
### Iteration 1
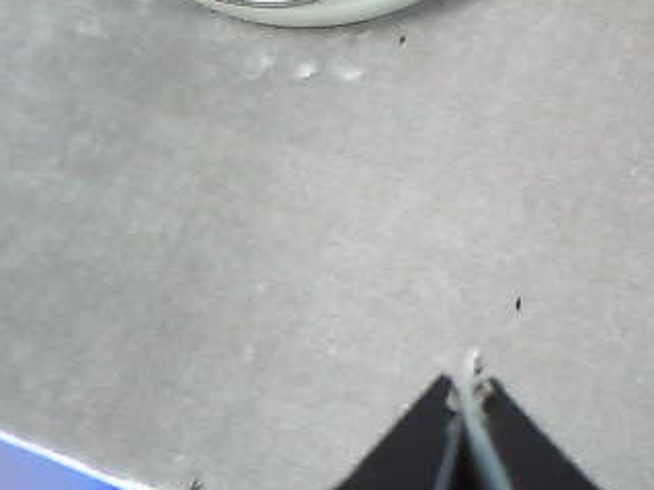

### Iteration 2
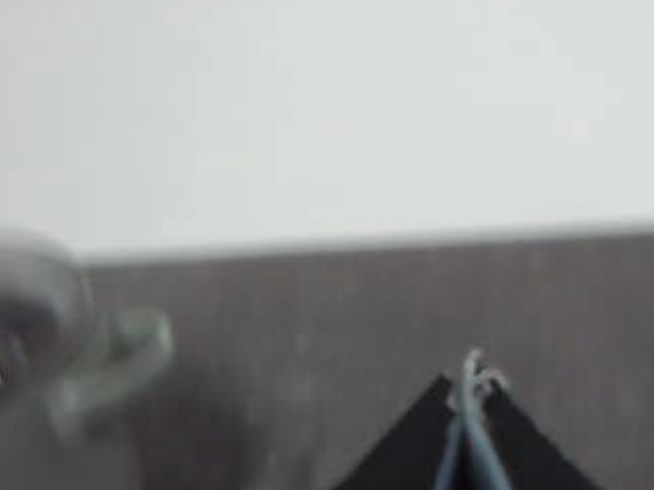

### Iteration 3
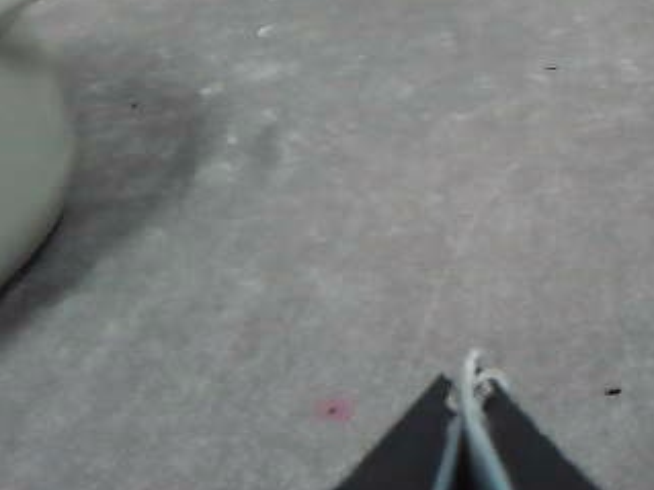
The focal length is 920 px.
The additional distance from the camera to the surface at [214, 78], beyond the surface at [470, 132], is 0.095 meters.
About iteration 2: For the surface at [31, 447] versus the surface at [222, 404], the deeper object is the surface at [222, 404].
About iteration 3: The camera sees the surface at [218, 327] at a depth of 0.341 meters.
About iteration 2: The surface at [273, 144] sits 0.792 meters from the camera.
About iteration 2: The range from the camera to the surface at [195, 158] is 0.808 meters.
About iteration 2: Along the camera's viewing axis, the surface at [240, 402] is 0.594 meters out.
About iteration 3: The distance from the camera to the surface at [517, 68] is 0.477 meters.
